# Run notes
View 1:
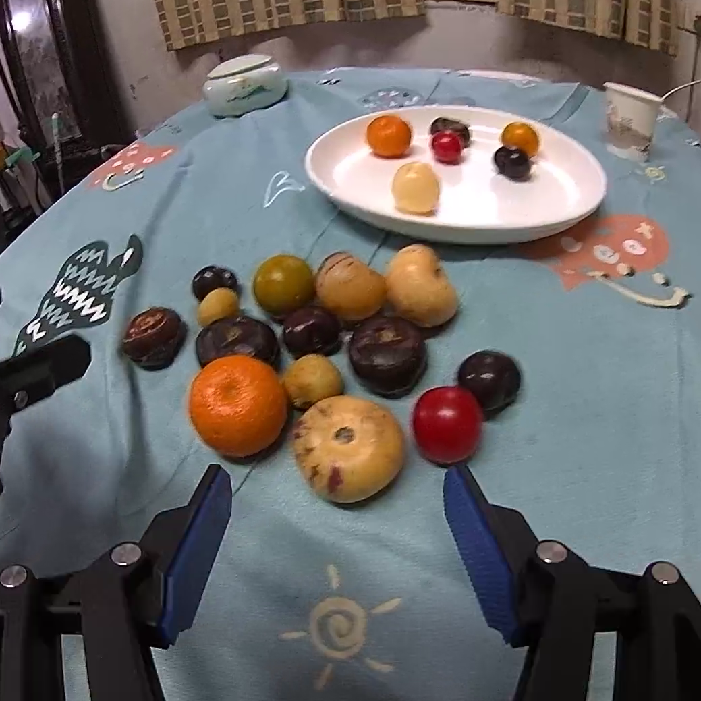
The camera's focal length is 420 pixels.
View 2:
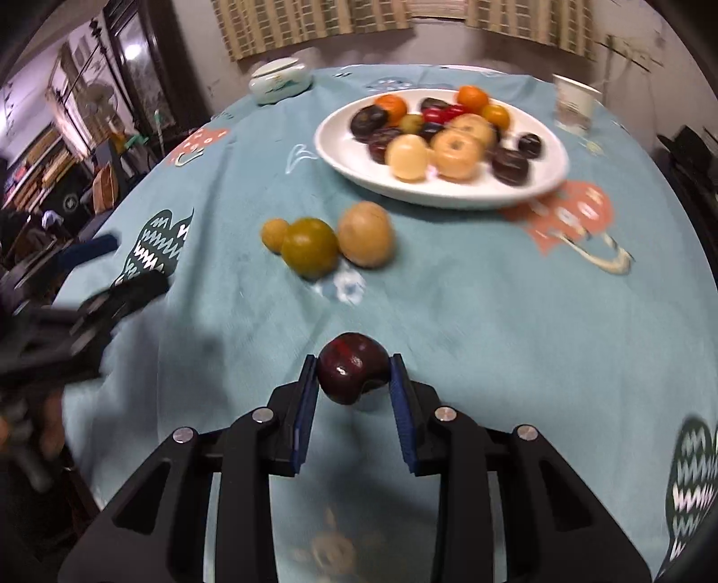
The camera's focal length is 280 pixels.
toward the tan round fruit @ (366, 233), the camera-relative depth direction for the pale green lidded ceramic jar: closer
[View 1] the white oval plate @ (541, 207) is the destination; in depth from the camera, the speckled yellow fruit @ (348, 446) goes farther
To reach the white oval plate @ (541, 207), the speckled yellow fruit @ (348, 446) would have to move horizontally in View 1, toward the right.
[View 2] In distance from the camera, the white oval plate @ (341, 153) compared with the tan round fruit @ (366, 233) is farther.
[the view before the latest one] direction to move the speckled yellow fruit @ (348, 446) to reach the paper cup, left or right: right
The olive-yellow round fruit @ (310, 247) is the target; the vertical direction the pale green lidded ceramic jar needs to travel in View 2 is down.
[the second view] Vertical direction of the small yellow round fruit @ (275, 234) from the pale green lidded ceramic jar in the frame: down
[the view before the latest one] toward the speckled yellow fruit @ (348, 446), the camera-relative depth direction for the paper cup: closer
